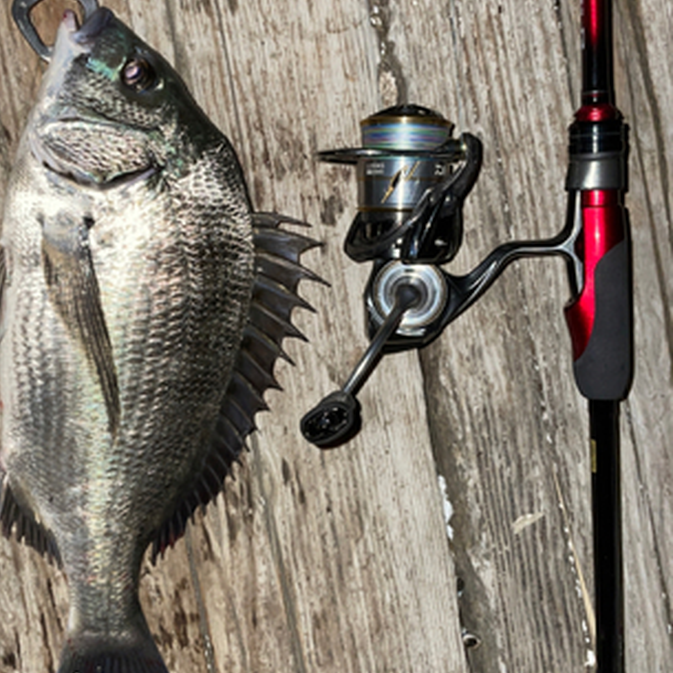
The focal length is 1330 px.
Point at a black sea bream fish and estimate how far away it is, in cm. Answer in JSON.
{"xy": [122, 347], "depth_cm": 62.6}
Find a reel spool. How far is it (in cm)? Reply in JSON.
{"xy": [400, 182], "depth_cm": 65.6}
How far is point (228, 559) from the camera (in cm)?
71.6
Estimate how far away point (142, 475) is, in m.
0.645
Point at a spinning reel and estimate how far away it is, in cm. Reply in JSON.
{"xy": [415, 246], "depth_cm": 65.5}
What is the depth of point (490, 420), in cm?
72.8
